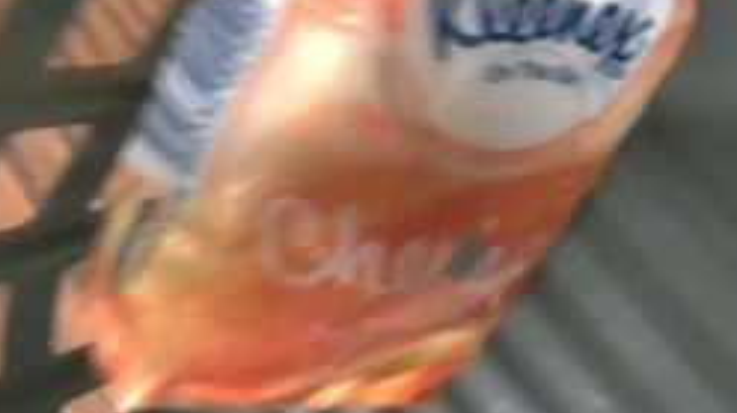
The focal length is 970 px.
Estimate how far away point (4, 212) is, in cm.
12.7
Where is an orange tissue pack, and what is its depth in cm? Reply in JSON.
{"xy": [435, 28], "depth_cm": 9.8}
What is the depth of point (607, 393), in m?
0.147
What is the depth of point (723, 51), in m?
0.128
